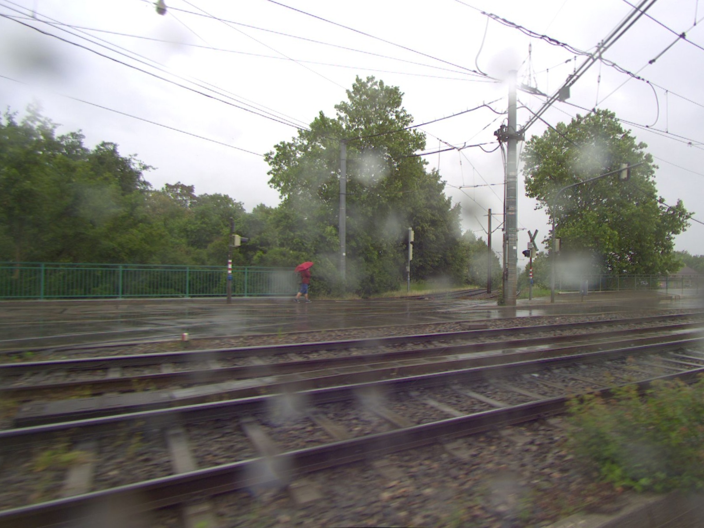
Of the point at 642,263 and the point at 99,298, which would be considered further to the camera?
the point at 642,263

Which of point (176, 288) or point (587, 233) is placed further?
point (587, 233)

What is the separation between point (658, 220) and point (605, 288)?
25.7ft

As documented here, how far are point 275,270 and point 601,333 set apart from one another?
14.7 m

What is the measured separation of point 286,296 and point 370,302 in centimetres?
634

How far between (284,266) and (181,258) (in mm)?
4569

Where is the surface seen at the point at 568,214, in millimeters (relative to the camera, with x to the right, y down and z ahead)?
(18119, -4008, 35238)

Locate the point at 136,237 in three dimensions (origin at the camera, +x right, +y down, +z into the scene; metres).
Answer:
(-8.79, -1.05, 18.38)

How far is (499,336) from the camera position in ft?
32.2

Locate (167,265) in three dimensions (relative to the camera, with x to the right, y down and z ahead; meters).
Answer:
(-8.07, 0.06, 19.65)

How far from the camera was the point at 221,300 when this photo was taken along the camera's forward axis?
17222 millimetres

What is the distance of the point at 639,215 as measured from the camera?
3153 cm

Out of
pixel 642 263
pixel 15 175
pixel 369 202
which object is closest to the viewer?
pixel 15 175

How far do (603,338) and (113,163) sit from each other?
40.9 meters

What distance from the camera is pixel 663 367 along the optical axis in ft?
21.7

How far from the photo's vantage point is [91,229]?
674 inches

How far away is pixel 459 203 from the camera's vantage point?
49.1 meters

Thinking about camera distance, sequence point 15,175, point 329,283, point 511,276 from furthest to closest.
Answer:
point 329,283 → point 511,276 → point 15,175

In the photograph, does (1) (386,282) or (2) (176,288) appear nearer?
(2) (176,288)

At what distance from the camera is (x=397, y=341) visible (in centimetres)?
893

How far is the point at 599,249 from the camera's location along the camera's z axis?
29.4m

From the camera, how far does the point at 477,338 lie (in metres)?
9.49

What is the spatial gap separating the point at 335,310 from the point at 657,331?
52.0ft
